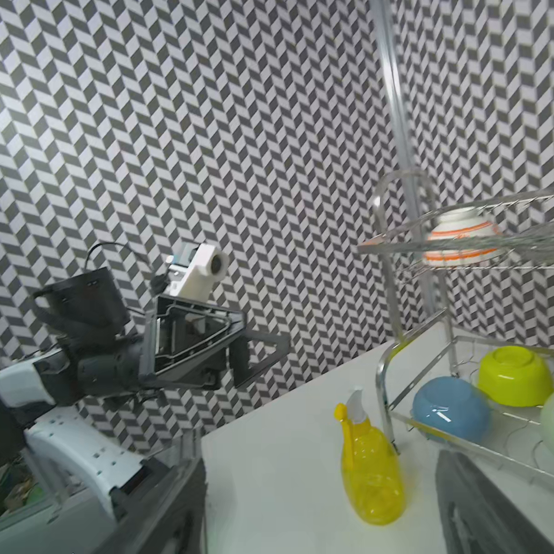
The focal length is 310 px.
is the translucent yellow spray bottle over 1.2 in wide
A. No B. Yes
B
